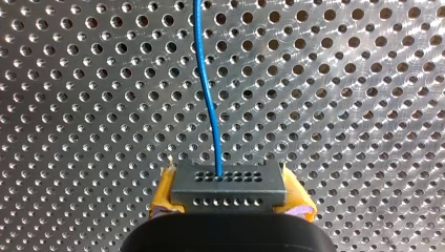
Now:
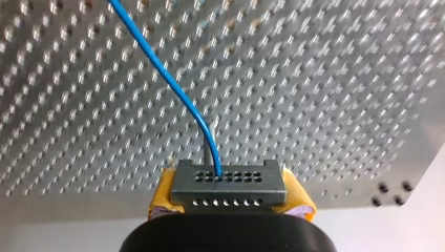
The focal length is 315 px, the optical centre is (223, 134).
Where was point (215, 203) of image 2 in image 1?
moved
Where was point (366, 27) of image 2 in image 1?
out of view
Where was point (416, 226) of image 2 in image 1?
out of view
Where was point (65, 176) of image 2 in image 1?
out of view
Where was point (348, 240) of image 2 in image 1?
out of view
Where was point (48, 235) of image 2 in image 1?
out of view
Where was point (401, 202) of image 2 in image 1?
out of view
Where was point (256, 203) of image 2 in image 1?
moved
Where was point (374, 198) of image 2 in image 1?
out of view
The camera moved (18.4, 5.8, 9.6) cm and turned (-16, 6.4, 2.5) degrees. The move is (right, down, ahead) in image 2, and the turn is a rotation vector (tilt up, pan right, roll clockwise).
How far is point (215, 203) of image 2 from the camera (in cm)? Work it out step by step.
In image 1: it moved, so can't triangulate
Depth by eye ~ 11.4 cm
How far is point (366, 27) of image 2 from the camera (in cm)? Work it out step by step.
In image 1: out of view, so can't triangulate
Depth by eye ~ 24.7 cm
